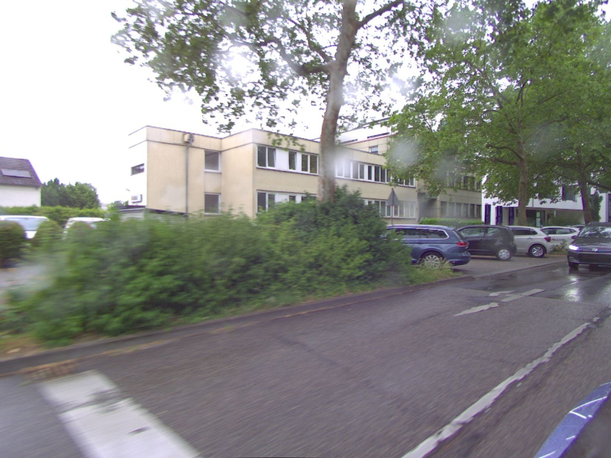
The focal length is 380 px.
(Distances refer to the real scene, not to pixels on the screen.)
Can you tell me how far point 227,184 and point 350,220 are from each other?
17304mm

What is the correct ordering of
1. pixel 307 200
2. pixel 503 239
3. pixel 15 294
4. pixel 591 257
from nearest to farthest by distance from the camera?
pixel 15 294 < pixel 307 200 < pixel 591 257 < pixel 503 239

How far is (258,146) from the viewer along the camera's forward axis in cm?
2330

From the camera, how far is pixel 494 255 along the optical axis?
18.2 m

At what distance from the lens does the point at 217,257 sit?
21.4 feet

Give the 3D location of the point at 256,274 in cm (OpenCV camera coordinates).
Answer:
(-88, 78, 671)

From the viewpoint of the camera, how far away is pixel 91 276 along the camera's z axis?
4.67 metres

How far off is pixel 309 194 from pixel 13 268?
7.41m

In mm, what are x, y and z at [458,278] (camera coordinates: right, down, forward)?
(4088, 1285, 10571)

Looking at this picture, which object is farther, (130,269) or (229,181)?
(229,181)

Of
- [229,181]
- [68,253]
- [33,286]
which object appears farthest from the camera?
[229,181]

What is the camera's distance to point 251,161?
75.5 feet

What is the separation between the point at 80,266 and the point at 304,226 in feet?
19.4

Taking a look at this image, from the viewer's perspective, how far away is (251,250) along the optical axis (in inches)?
269

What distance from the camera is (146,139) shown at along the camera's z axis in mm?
21882

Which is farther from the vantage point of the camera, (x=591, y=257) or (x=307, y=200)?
(x=591, y=257)

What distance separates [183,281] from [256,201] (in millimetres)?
17266

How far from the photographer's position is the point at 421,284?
9.36m

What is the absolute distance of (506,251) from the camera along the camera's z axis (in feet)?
54.2

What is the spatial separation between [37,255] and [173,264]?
80.3 inches

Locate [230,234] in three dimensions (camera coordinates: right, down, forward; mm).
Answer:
(-1296, 91, 6409)

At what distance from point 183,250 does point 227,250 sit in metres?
0.77

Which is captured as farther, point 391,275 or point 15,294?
point 391,275
